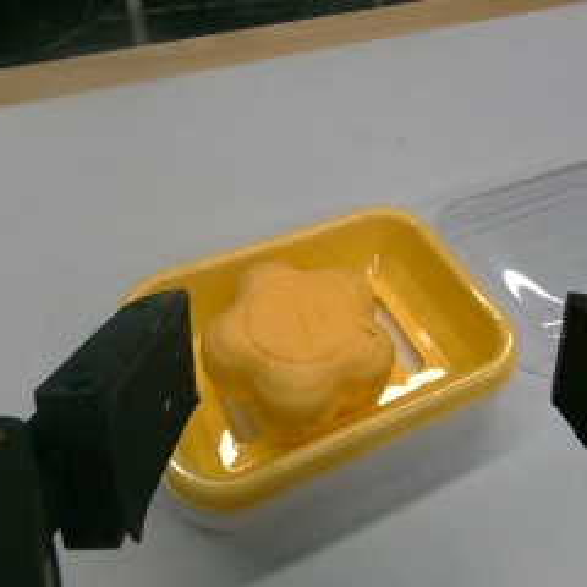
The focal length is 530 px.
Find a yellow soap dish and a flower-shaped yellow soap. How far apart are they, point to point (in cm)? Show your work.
Yellow soap dish: pixel (214, 485), depth ≈ 15.0 cm
Flower-shaped yellow soap: pixel (294, 348), depth ≈ 16.8 cm
Difference across the image ≈ 4.3 cm
Depth difference = 16.8 − 15.0 = 1.8 cm
Total distance = √(difference across the image² + depth difference²) = √(4.3² + 1.8²) = 4.7 cm
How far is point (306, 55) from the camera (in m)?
0.383
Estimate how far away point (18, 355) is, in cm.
21.2
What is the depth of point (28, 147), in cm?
29.7
